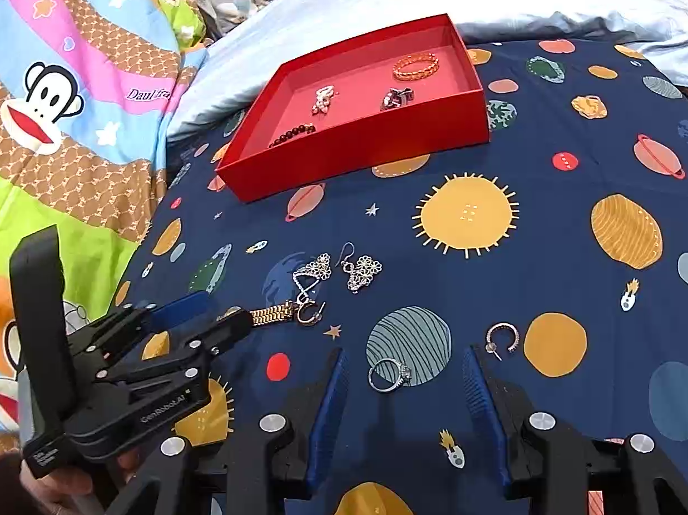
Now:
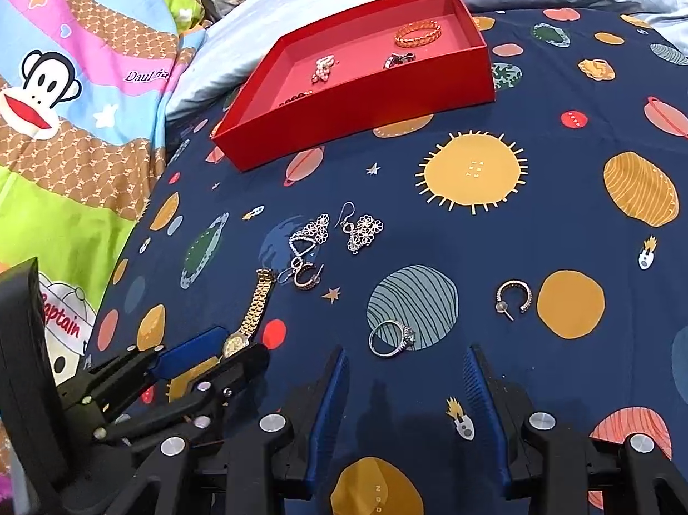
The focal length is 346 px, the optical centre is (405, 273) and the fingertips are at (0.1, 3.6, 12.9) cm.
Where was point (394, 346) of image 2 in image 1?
[392, 382]
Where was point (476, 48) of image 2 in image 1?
[472, 92]
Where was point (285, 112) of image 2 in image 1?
[287, 147]
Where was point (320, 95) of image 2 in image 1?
[321, 134]
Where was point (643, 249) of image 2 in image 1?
[625, 291]
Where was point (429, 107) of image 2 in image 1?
[425, 147]
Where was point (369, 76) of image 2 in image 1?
[368, 117]
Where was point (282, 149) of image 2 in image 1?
[284, 183]
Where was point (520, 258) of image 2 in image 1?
[510, 301]
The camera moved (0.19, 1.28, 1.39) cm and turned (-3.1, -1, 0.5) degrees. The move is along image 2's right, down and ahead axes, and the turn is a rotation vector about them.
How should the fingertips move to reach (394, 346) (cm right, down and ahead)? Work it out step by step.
Same point in image 1: (392, 382)
Lens distortion: too large to triangulate
Depth: about 17.1 cm
Right of the camera = (x - centre x) * depth / focal length = (394 - 405) * 17.1 / 346 = -0.5 cm
Down from the camera = (y - centre y) * depth / focal length = (346 - 273) * 17.1 / 346 = 3.6 cm
Offset = (right, down, depth) - fingertips = (-0.5, 3.6, 17.1) - (0.1, 3.6, 12.9) = (-0.6, 0.0, 4.2) cm
Would the fingertips close on that exact spot? no
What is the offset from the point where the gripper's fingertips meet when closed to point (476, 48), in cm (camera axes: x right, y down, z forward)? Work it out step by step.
Same point in image 1: (472, 92)
Lens distortion: too large to triangulate
Depth: about 19.6 cm
Right of the camera: about 4.8 cm
Down from the camera: about -15.3 cm
Offset = (right, down, depth) - fingertips = (4.8, -15.3, 19.6) - (0.1, 3.6, 12.9) = (4.7, -18.9, 6.7) cm
Would the fingertips close on that exact spot? no
